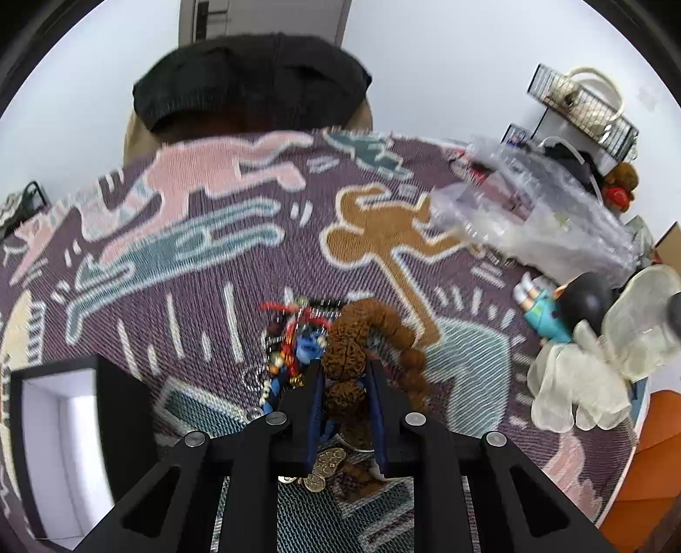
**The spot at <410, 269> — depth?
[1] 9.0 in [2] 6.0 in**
1

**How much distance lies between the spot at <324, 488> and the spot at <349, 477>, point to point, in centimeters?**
1.7 cm

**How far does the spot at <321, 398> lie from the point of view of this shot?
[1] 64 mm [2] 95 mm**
2

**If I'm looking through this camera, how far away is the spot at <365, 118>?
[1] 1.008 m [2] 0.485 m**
2

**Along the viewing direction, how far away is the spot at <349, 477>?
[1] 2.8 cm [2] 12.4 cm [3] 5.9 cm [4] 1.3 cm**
2

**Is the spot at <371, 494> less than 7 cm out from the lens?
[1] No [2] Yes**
1

